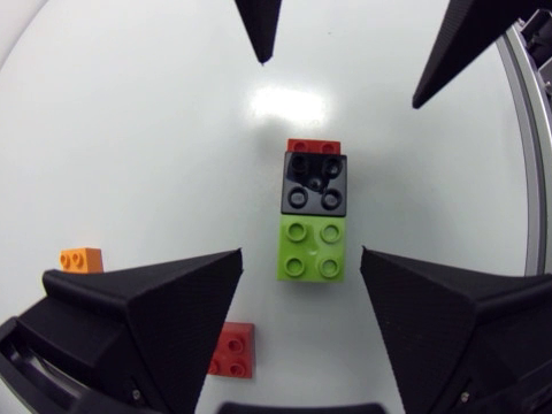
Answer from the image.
Question: Would a 77 mm slot accommodate the green brick @ (312, 248) widthwise? Answer yes or no.
Answer: yes

Question: How far from the loose red brick @ (231, 350) is the black brick @ (312, 183)? Measure in mm.
Answer: ~102 mm

Question: I'd like the distance from the camera to the loose red brick @ (231, 350). Measure in mm.
Answer: ~122 mm

